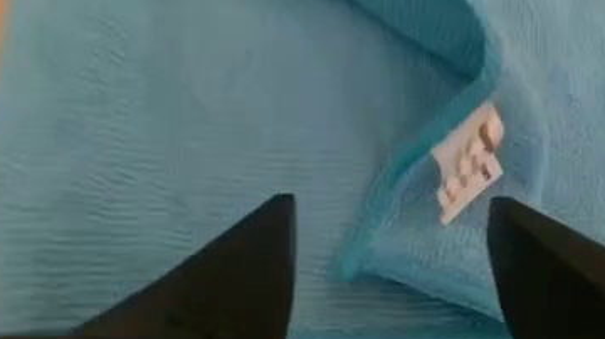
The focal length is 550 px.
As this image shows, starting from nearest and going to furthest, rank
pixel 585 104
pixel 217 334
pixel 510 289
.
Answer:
pixel 217 334 → pixel 510 289 → pixel 585 104

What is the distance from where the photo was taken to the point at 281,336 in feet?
0.299

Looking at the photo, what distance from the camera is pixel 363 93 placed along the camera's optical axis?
0.147 m

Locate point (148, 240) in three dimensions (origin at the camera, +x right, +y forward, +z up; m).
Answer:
(-0.035, 0.130, -0.016)

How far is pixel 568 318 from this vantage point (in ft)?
0.267

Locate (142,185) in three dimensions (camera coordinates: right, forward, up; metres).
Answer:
(-0.037, 0.132, -0.003)

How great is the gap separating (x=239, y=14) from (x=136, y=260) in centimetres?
6.7

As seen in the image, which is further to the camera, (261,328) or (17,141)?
(17,141)

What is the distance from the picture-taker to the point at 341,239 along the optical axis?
0.453 ft

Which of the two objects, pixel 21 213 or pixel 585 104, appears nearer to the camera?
pixel 21 213

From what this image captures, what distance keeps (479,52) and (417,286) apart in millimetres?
64

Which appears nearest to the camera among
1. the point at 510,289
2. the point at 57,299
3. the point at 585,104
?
the point at 510,289

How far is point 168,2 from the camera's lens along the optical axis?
141mm

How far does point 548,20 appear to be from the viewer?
6.47 inches

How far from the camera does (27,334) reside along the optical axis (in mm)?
123

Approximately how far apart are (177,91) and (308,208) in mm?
44

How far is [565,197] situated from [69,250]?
0.431 feet

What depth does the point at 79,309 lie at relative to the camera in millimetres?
125

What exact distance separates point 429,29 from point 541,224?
0.075 meters

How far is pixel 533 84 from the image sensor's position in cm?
15.9

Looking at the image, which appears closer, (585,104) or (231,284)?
(231,284)

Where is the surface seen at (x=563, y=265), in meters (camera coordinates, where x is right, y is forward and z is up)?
(0.039, 0.079, -0.015)

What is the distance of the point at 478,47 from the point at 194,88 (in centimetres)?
7.6
